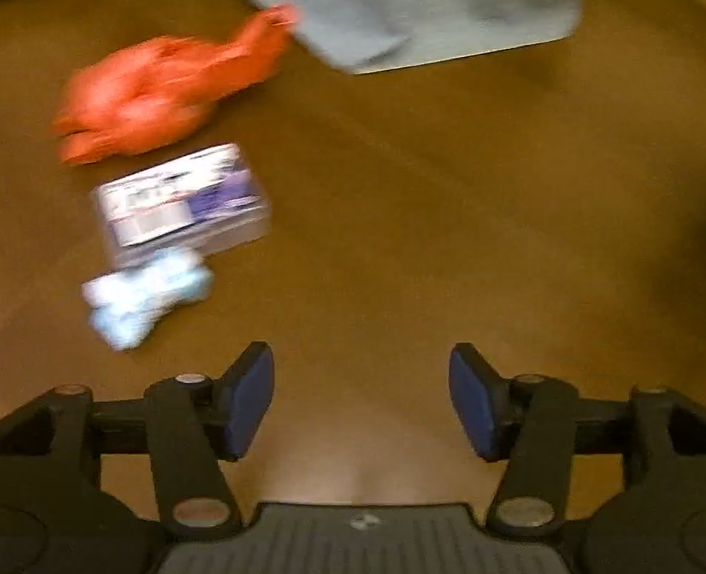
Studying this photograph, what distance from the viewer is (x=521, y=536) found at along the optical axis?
60 millimetres

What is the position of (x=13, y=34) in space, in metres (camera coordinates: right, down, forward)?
(-0.296, -0.206, 0.375)

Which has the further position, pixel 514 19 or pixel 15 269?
pixel 514 19

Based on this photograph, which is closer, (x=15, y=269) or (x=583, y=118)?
(x=15, y=269)

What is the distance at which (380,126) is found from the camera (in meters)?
0.361

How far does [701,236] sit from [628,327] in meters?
0.116

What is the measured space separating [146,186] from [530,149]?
0.256 meters

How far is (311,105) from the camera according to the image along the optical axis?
36.5 cm

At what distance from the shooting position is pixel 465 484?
0.251 metres

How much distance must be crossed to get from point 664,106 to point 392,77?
252 mm

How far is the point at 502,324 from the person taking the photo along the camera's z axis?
297 mm

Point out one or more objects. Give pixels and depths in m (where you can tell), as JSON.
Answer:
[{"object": "small clear plastic box", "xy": [184, 203]}, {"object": "red plastic bag", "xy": [164, 92], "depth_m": 0.294}, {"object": "crumpled blue-white tissue", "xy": [148, 295], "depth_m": 0.259}]

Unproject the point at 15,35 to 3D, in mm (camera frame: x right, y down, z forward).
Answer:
(-293, -204, 375)

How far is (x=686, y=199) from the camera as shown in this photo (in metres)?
0.364

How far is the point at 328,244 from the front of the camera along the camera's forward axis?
0.310 meters

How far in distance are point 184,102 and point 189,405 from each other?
0.261 m

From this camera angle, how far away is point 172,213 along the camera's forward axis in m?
0.274

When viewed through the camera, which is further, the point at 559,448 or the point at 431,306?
the point at 431,306
